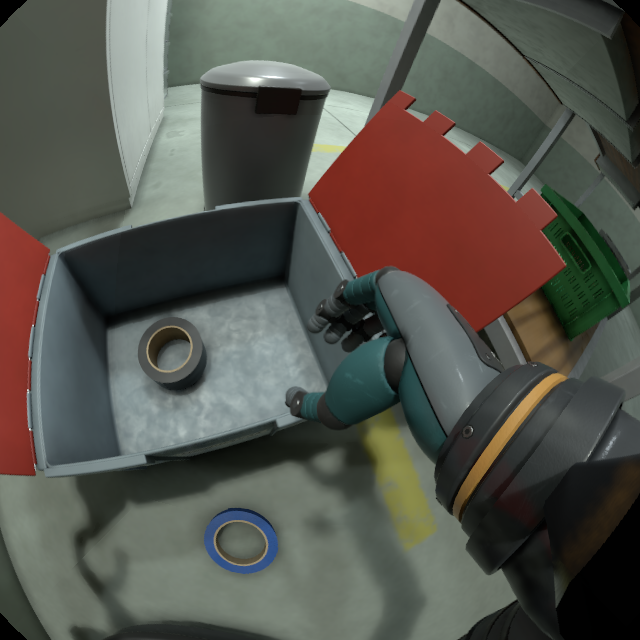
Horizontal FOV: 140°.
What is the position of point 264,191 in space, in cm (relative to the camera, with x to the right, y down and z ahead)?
(-10.9, -25.3, 46.5)

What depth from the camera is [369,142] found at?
0.299 meters

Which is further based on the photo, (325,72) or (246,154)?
(325,72)

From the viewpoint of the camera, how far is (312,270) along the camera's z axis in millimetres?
401

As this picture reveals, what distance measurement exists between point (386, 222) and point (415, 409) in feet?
0.853

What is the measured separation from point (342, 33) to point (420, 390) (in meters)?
2.724

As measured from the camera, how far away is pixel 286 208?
1.280 feet

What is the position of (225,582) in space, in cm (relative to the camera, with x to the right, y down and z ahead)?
(-15.1, 41.9, 24.5)

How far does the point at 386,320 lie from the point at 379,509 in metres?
0.422

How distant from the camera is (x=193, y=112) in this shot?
966mm

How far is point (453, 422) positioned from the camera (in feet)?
0.215

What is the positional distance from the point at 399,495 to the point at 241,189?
0.646 m

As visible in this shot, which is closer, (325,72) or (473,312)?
(473,312)

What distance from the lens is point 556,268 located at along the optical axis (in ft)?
0.520

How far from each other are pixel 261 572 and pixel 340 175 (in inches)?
24.71

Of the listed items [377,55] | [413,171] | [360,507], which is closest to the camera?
[413,171]

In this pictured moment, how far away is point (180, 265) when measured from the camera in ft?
1.304

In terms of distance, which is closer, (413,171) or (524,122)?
(413,171)

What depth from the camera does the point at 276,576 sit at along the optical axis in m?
0.271

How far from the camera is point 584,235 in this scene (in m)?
0.313

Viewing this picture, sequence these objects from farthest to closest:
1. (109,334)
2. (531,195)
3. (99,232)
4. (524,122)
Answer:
1. (524,122)
2. (99,232)
3. (109,334)
4. (531,195)

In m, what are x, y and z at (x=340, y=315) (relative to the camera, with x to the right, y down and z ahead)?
(0.016, -0.004, 0.207)

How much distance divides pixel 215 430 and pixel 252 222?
0.339m
